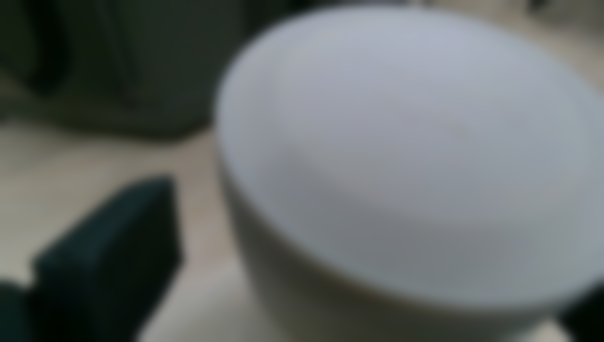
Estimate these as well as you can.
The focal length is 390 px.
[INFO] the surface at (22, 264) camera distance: 161 millimeters.
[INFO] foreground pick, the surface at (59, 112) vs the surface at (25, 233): The surface at (25, 233).
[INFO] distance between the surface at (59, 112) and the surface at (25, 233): 70 millimeters.
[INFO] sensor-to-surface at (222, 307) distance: 155 millimeters.
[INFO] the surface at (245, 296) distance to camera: 159 millimeters.
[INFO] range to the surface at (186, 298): 157 millimeters.
